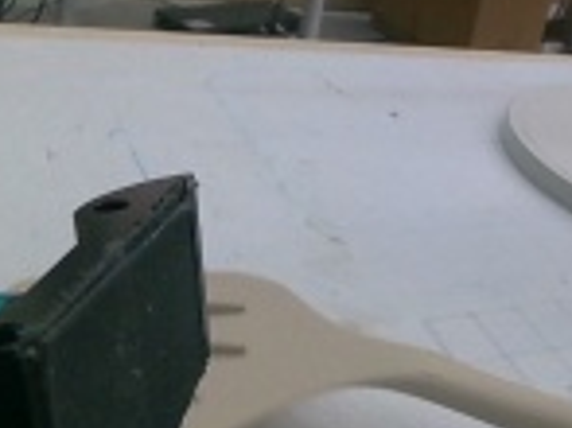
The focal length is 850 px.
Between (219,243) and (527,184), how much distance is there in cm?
16.5

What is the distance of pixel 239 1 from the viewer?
8.434ft

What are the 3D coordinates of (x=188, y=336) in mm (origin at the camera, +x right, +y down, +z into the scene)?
(-10, 13, 97)

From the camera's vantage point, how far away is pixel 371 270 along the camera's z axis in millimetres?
316

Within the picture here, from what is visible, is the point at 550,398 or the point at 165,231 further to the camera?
the point at 550,398

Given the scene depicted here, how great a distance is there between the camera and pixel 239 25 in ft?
8.051

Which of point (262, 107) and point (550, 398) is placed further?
point (262, 107)

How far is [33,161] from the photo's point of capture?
35.3 centimetres

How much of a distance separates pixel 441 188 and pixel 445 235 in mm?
44

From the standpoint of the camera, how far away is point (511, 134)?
430 millimetres

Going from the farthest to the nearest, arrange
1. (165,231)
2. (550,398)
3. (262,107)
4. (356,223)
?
1. (262,107)
2. (356,223)
3. (550,398)
4. (165,231)

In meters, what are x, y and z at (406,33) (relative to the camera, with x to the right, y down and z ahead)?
(0.389, -0.578, 2.662)

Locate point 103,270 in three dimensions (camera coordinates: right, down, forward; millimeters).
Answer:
(-16, 5, 80)

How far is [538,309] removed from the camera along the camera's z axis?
0.308m

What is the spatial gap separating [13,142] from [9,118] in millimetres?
22

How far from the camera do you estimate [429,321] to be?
29.3 centimetres

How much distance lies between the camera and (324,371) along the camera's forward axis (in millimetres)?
220

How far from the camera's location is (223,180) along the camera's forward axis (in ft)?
1.190

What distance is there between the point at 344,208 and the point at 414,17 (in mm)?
2377

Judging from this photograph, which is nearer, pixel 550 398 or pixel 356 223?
pixel 550 398

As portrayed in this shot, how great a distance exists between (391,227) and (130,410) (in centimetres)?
27.1

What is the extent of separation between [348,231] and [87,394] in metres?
0.266

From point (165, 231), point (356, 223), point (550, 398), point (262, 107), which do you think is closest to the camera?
point (165, 231)
